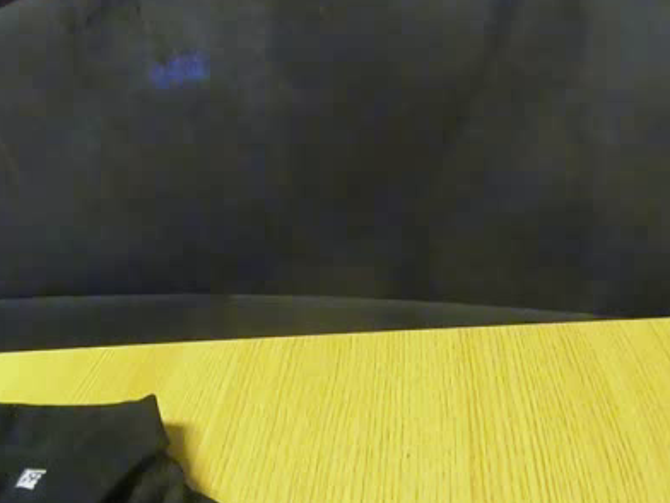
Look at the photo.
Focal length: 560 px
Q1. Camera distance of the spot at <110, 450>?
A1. 0.233 metres

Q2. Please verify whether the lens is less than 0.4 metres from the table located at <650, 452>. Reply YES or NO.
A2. YES

